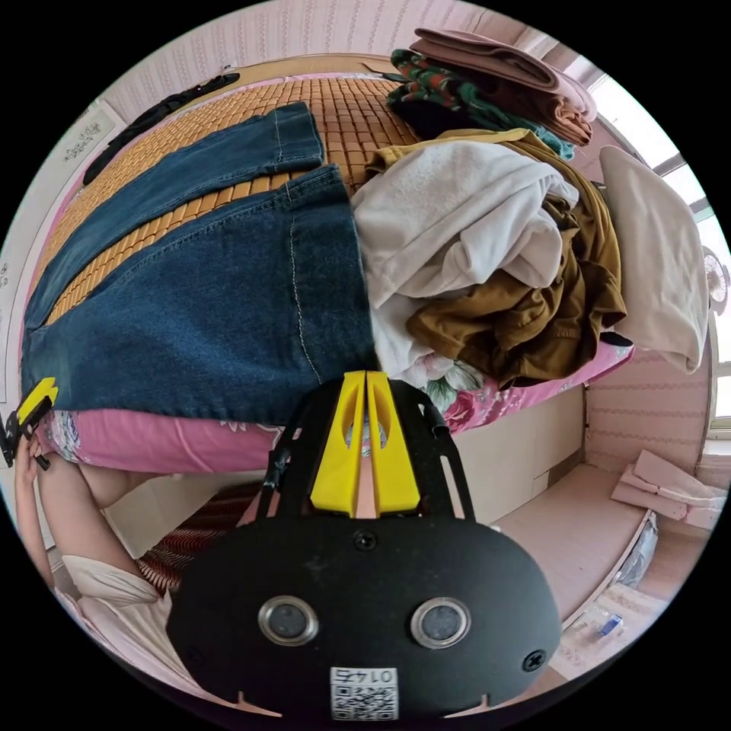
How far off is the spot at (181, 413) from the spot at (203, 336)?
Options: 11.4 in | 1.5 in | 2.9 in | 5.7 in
2.9 in
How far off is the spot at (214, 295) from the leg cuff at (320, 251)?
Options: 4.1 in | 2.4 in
4.1 in
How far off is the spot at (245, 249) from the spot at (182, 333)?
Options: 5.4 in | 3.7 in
3.7 in
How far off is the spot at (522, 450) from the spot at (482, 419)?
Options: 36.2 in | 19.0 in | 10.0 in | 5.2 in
36.2 in
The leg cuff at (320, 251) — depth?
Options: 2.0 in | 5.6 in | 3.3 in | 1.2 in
5.6 in
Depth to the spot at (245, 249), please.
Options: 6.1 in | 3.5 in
6.1 in
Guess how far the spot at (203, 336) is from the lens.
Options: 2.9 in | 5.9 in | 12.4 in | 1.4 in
5.9 in
